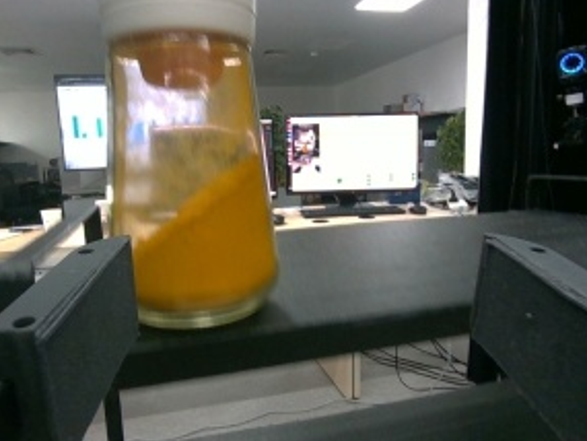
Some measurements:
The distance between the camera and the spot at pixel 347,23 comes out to 3.7m.
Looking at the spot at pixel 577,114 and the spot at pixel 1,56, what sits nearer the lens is the spot at pixel 577,114.
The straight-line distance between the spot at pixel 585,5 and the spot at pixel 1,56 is 4.5m.
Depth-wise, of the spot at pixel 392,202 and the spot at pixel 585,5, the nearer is the spot at pixel 585,5.
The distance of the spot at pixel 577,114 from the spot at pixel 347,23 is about 2.9m.
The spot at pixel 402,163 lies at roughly 1.8m from the camera.
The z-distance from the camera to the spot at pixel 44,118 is 4.2m.
